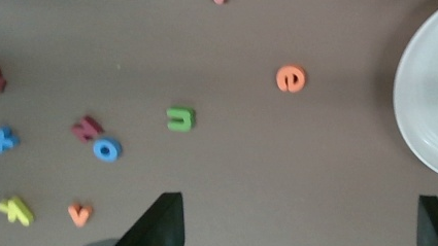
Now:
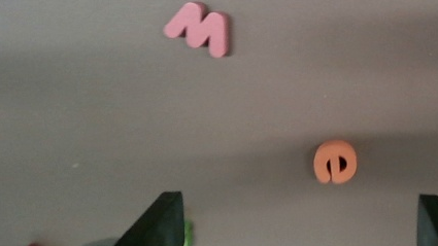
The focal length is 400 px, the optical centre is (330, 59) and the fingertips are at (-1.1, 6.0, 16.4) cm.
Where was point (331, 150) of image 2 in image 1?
[288, 70]
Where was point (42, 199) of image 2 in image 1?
[94, 86]
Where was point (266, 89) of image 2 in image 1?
[249, 27]
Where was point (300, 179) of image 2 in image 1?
[267, 87]
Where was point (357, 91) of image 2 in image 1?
[308, 33]
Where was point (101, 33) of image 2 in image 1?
out of view
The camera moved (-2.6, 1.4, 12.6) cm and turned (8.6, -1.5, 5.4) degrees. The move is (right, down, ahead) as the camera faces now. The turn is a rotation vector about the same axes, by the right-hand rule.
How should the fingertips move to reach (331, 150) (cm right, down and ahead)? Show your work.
In image 1: (288, 70)
Lens distortion: small
Without the rotation = (288, 70) rotated by (-8.6, 1.5, -5.4) degrees = (302, 134)
Disparity in x = 302 - 331 = -29 px
Pixels from centre = 302 - 330 = -28 px
Depth = (focal length × move right - pixels from centre × move ahead) / disparity = (400 × (-2.6) - (-28) × 12.6) / (-29) = (-1040 - (-352.8)) / (-29) = -687.2 / (-29) = 23.7 cm
Right of the camera = (x - centre x) × depth / focal length = (331 - 330) × 23.7 / 400 = 0.1 cm
Down from the camera = (y - centre y) × depth / focal length = (150 - 59) × 23.7 / 400 = 5.4 cm
Offset = (right, down, depth) - fingertips = (0.1, 5.4, 23.7) - (-1.1, 6.0, 16.4) = (1.2, -0.6, 7.3) cm
Between the fingers? no
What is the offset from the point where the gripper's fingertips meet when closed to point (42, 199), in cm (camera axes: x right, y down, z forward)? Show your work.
In image 1: (94, 86)
Lens distortion: small
Without the rotation = (94, 86) rotated by (-8.6, 1.5, -5.4) degrees = (109, 169)
Disparity in x = 109 - 42 = 67 px
Pixels from centre = 109 - 330 = -221 px
Depth = (focal length × move right - pixels from centre × move ahead) / disparity = (400 × (-2.6) - (-221) × 12.6) / 67 = (-1040 - (-2784.6)) / 67 = 1744.6 / 67 = 26.0 cm
Right of the camera ≈ -18.9 cm
Down from the camera ≈ 9.2 cm
Offset = (right, down, depth) - fingertips = (-18.9, 9.2, 26.0) - (-1.1, 6.0, 16.4) = (-17.8, 3.2, 9.6) cm
Between the fingers? no
